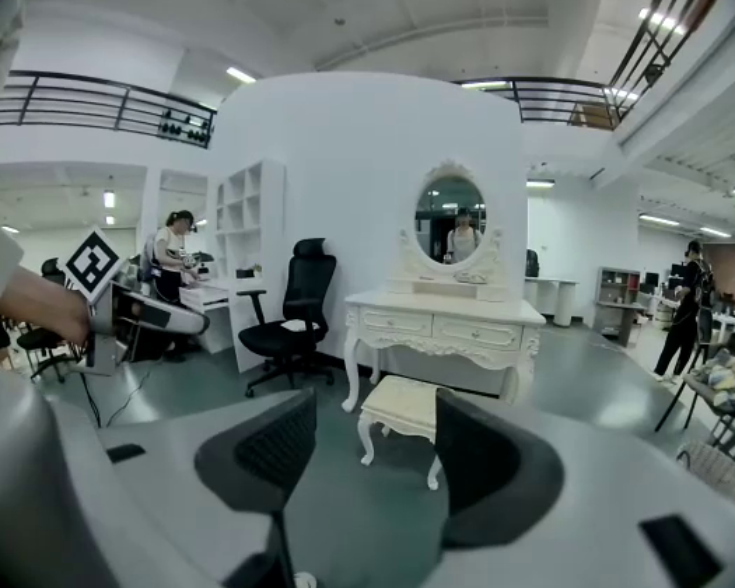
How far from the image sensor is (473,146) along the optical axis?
1.04 m

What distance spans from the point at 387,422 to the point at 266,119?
2899 millimetres

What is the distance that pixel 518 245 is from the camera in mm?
1037

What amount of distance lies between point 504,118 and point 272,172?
1.87 m

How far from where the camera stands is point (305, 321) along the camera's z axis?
1.29 metres

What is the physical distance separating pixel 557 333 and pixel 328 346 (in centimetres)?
324.9

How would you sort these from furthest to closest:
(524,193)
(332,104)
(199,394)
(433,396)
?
(332,104) > (199,394) > (524,193) > (433,396)

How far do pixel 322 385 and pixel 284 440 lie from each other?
1650mm

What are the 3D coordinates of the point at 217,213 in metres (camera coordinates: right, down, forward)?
(-1.717, -0.905, 2.054)

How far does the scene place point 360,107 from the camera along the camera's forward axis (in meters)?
1.32

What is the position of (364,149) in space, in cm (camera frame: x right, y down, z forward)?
(-2.7, -106.2, 136.8)

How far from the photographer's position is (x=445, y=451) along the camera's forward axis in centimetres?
9.1

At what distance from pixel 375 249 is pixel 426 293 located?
0.48m

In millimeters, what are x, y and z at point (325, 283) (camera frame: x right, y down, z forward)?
(-311, -77, 1551)

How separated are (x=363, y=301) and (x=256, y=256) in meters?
1.56

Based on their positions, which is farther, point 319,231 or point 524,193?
point 319,231

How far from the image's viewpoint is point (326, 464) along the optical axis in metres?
0.89

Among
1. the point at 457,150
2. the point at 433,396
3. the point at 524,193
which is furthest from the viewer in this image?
the point at 457,150

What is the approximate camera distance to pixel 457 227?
120.5cm

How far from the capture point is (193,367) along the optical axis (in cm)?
163.0

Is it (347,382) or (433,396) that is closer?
(433,396)

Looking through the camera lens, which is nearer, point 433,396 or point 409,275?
point 433,396

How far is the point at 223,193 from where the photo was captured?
1.95m
